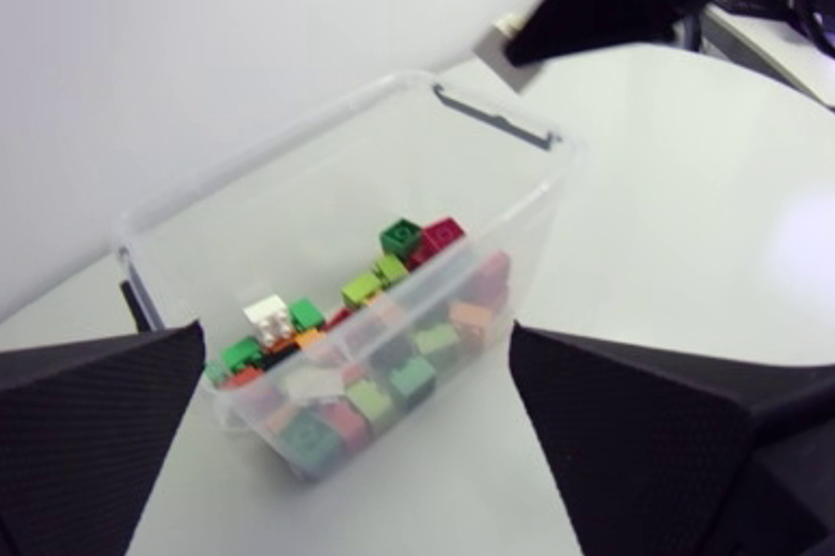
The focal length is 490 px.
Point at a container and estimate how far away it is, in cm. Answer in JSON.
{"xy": [421, 154], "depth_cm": 43.9}
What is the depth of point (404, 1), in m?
0.711
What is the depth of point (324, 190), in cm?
40.5
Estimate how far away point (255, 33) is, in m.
0.581
